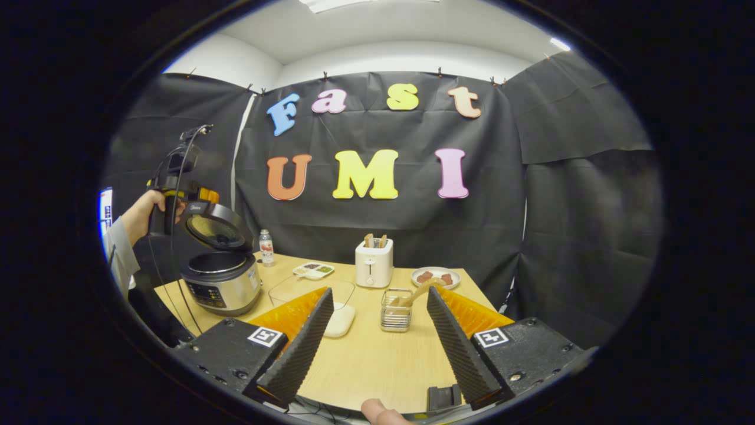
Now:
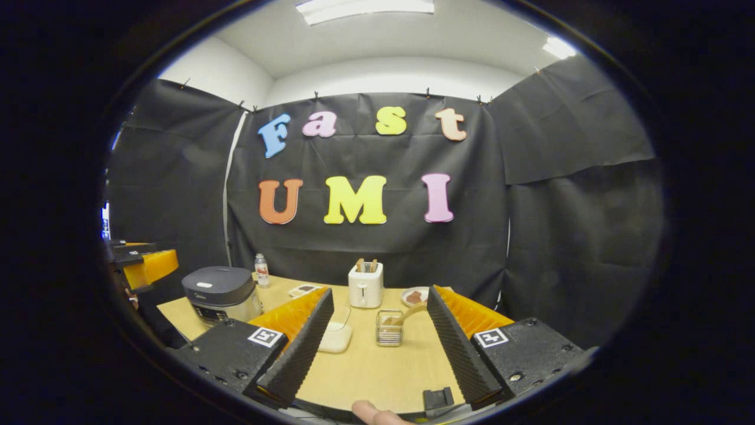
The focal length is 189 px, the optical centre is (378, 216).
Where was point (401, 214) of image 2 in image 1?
[414, 189]
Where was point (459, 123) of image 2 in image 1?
[473, 100]
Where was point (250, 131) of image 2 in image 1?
[259, 112]
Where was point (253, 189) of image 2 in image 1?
[261, 166]
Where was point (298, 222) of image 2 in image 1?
[306, 198]
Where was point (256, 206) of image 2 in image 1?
[264, 183]
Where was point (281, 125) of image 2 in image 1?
[289, 104]
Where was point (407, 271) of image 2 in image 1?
[418, 250]
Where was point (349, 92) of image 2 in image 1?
[359, 72]
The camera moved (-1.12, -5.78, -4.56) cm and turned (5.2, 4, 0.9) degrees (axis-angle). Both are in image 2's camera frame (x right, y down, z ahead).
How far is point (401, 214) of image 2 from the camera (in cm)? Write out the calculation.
Same point in image 1: (414, 189)
Lens distortion: small
With the camera's turn undone = (414, 189) rotated by (-5.2, -4, -0.9) degrees = (400, 206)
Disparity in y = 206 - 214 = -8 px, too small to triangulate
Depth by eye ≈ 99.8 cm
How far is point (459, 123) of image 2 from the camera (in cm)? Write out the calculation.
Same point in image 1: (473, 100)
Lens distortion: too large to triangulate
Depth by eye ≈ 103.1 cm
